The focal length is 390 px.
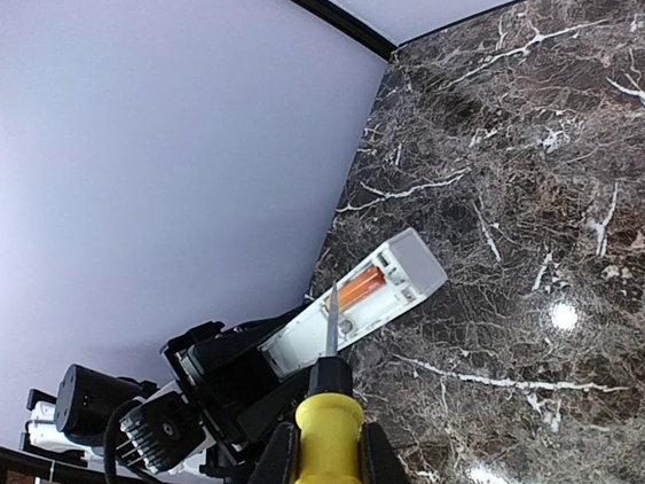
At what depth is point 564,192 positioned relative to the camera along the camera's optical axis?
1.088ft

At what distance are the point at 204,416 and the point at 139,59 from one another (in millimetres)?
577

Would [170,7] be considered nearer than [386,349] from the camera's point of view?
No

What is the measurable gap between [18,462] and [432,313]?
2.438 ft

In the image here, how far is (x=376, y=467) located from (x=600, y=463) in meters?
0.283

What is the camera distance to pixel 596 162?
0.307m

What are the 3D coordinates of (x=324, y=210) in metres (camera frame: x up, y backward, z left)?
(0.060, -0.744, -0.004)

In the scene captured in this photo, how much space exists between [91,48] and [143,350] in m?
0.516

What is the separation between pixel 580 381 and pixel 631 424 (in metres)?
0.061

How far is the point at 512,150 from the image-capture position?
402mm

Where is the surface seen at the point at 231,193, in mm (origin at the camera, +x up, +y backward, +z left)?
(83, -659, 155)

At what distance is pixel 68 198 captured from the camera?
0.532 m

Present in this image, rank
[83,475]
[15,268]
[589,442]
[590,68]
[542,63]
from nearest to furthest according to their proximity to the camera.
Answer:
1. [589,442]
2. [590,68]
3. [542,63]
4. [15,268]
5. [83,475]

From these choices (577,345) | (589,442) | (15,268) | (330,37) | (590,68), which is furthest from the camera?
(330,37)

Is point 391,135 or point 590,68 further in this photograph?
point 391,135

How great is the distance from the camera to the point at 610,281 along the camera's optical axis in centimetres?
26.7

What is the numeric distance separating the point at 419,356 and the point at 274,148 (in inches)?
17.40

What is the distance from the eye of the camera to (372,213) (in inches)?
23.61

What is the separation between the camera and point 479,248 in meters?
0.404

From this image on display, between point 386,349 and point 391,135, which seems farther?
point 391,135

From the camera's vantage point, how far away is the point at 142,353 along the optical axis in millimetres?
609

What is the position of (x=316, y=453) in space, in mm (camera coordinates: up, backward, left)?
(-46, -77, 1)

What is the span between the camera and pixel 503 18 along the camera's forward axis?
18.38 inches
